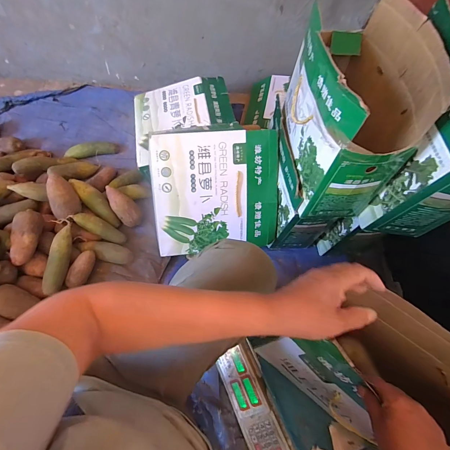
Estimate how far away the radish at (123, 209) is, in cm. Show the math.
Edges: (108, 185), (137, 225)
Real size ≈ 16.9 cm
Size in the image = √((137 − 108)² + (225 − 185)²) = 49 px
Focal length ≈ 270 px
Distance from the camera = focal length × real size ÷ size in the image = 270 × 16.9 ÷ 49 = 93.1 cm
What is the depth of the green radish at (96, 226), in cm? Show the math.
Edges: (75, 214), (124, 243)
Real size ≈ 18.6 cm
Size in the image = √((124 − 75)² + (243 − 214)²) = 57 px
Distance from the camera = focal length × real size ÷ size in the image = 270 × 18.6 ÷ 57 = 88.1 cm
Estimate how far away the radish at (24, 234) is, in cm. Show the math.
Edges: (32, 210), (14, 265)
Real size ≈ 17.2 cm
Size in the image = √((32 − 14)² + (265 − 210)²) = 58 px
Distance from the camera = focal length × real size ÷ size in the image = 270 × 17.2 ÷ 58 = 80.1 cm
